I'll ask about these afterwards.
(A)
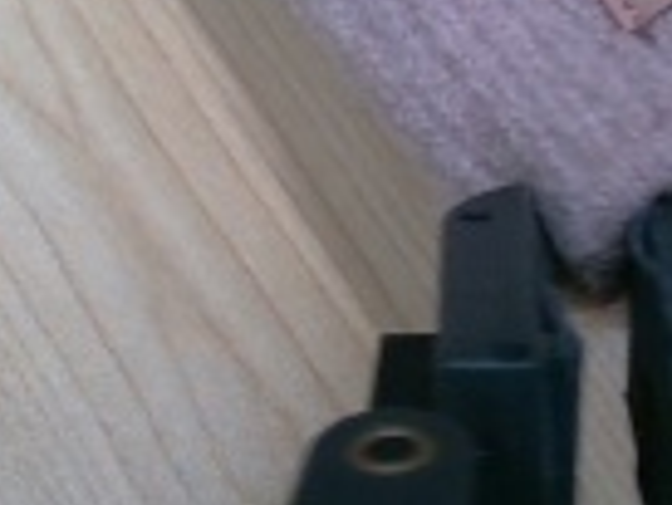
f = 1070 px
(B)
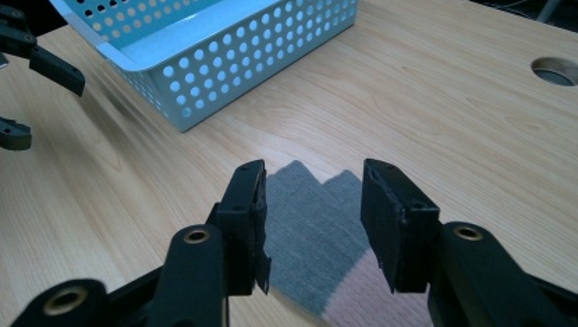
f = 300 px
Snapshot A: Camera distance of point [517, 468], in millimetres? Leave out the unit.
73

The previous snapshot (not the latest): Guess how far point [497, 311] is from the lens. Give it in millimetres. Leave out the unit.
78

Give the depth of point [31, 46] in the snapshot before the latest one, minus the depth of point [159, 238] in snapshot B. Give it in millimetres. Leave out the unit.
-92

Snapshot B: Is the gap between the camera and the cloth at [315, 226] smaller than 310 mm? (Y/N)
Y

